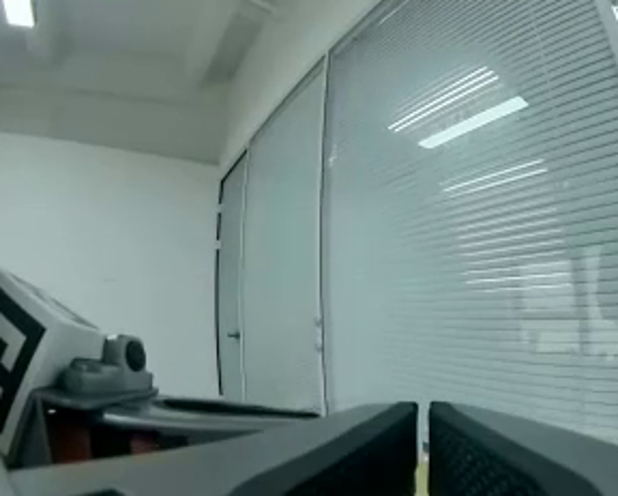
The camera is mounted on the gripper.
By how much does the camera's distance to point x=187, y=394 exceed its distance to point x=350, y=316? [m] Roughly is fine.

1.8 m.

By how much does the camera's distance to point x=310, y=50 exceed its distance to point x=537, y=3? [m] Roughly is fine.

1.1 m.

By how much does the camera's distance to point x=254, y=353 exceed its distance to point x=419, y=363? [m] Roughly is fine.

1.2 m.

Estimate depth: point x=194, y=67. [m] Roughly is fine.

3.2 m.

